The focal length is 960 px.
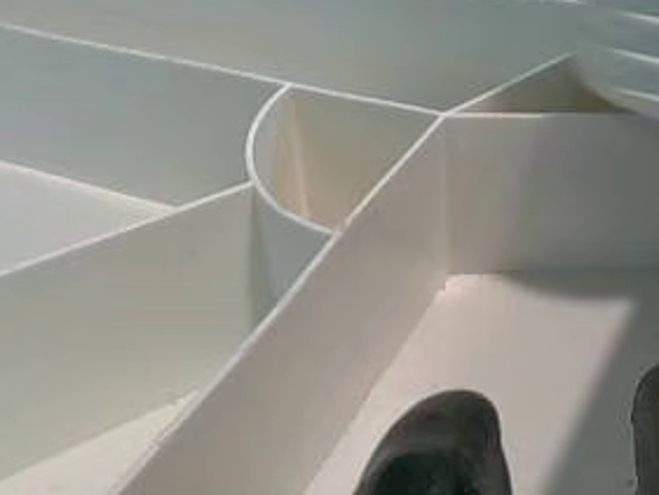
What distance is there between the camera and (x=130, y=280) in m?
0.16

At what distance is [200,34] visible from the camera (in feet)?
0.84

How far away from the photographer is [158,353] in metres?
0.17

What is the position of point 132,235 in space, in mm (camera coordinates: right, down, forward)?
(-31, -2, 160)

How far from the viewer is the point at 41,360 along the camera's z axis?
0.16 m

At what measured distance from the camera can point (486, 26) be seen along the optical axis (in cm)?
21.9

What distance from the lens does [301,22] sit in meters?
0.24

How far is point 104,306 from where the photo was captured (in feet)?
0.53

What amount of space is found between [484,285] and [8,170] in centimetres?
12.4

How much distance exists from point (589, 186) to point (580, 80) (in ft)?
0.08

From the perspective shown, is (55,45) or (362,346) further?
(55,45)

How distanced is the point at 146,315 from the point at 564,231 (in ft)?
0.27

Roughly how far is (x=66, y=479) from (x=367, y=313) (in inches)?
2.15

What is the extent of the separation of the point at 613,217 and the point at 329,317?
6.6 cm

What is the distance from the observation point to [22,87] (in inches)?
9.30

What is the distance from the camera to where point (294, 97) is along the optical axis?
19.7cm

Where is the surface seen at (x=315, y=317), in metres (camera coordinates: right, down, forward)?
(-0.002, 0.011, 0.145)

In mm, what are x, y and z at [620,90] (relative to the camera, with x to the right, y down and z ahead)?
(50, -27, 163)

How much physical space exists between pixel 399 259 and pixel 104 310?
0.05 m

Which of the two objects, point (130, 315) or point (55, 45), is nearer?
point (130, 315)
